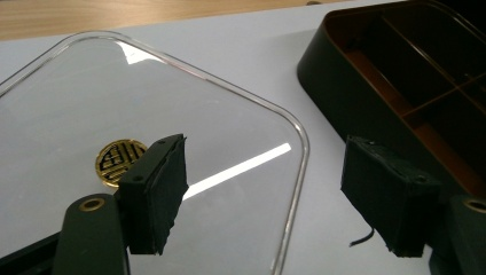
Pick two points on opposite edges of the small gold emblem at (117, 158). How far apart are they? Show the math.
Real size ~ 3.0 cm
Opposite edges: (101, 179), (131, 140)
Size in the image = sqrt((131 - 101)**2 + (179 - 140)**2) = 49 px
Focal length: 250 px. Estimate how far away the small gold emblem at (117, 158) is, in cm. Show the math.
Depth = focal length * real size / size in the image = 250 * 3.0 / 49 = 15.3 cm
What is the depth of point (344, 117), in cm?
24.5
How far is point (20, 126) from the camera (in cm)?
18.2
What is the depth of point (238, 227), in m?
0.186
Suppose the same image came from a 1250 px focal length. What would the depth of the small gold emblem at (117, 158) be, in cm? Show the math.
Depth = focal length * real size / size in the image = 1250 * 3.0 / 49 = 76.5 cm
